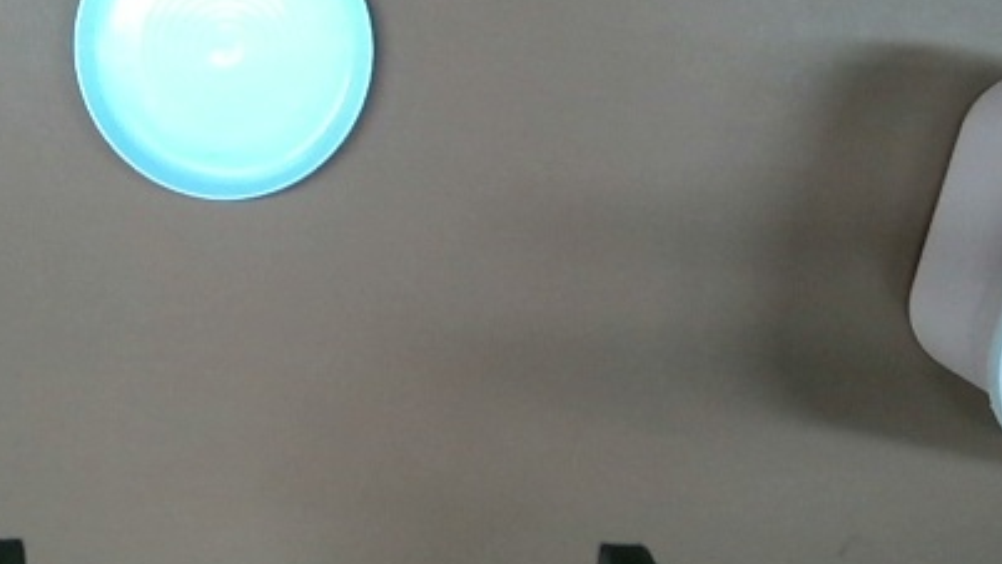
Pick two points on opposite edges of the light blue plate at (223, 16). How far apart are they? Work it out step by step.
True size ~ 18.4 cm
Edge pixels: (76, 47), (372, 47)
Size in pixels = 372 - 76 = 296 px
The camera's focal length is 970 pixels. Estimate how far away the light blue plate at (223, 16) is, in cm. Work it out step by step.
Depth = focal length * true size / size in pixels = 970 * 18.4 / 296 = 60.3 cm
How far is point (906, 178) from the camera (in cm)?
62.9
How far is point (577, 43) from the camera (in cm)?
61.4
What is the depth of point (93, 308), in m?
0.642
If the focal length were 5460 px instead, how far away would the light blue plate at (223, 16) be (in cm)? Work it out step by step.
Depth = focal length * true size / size in pixels = 5460 * 18.4 / 296 = 339.4 cm
